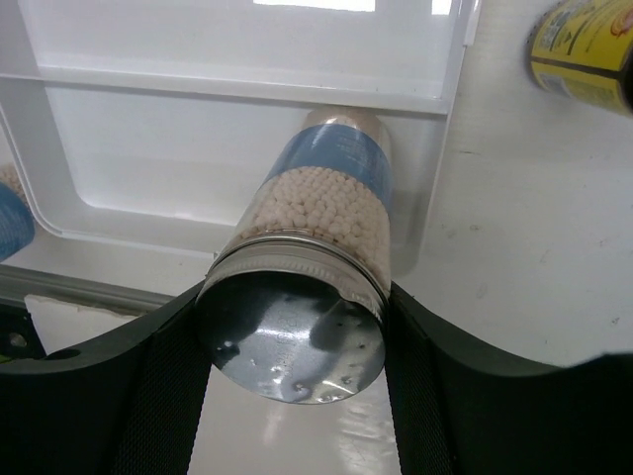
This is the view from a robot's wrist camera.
### whats closer to the camera point 216,238 or point 178,275
Looks like point 216,238.

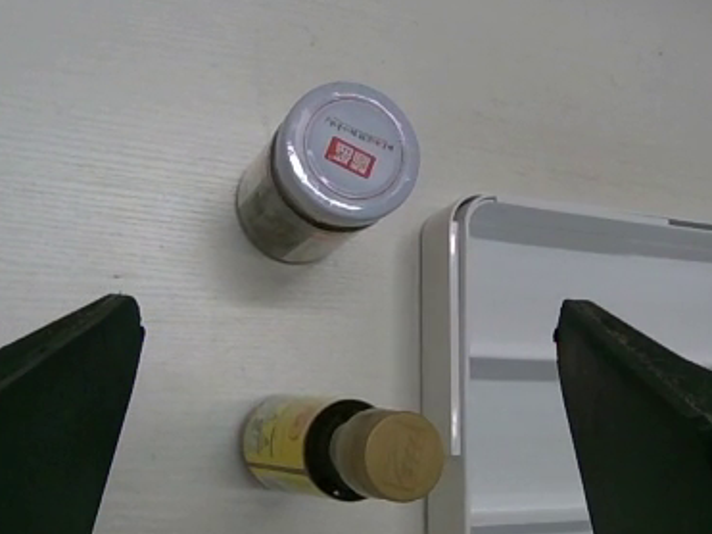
### whats closer to the camera point 446,146 or point 263,410
Looks like point 263,410.

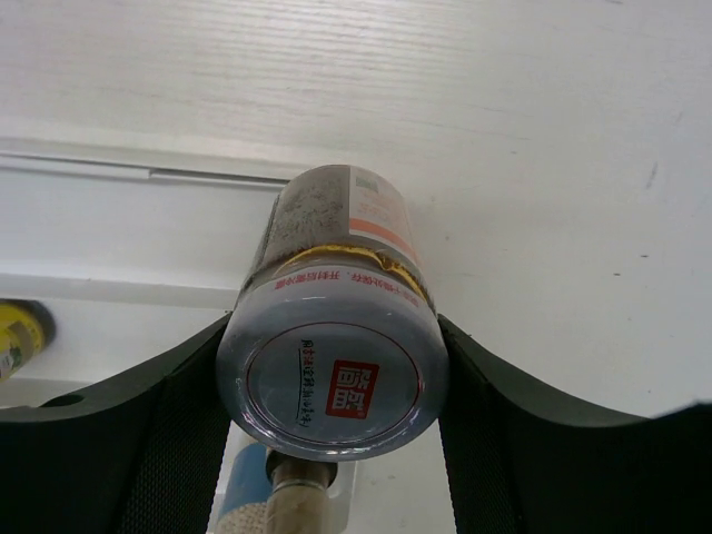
### whats closer to the camera point 432,238 or point 298,353
Looks like point 298,353.

